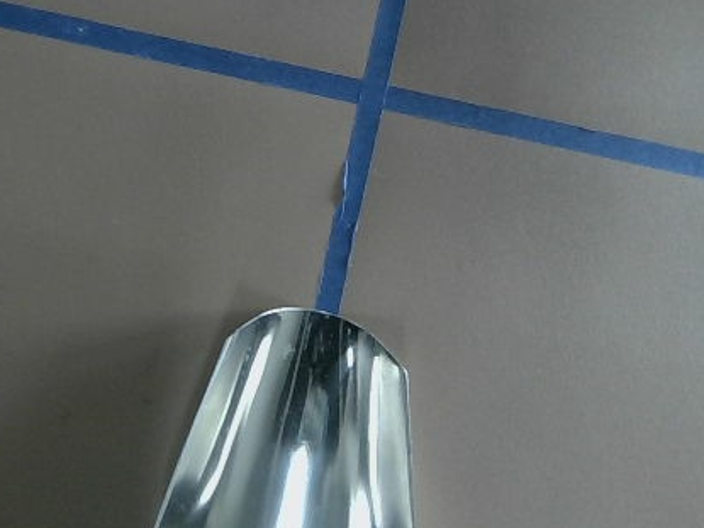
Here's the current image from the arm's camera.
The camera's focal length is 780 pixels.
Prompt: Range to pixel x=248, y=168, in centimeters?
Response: ~30.9 centimeters.

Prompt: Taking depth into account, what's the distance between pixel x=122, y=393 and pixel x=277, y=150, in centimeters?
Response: ~11.4 centimeters.

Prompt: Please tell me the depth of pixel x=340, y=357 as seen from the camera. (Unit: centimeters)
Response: ~30.7 centimeters.

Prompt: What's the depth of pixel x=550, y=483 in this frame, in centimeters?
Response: ~33.1 centimeters.

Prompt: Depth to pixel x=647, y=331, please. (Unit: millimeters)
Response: ~330 millimeters.

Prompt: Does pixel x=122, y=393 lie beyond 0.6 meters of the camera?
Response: Nope.

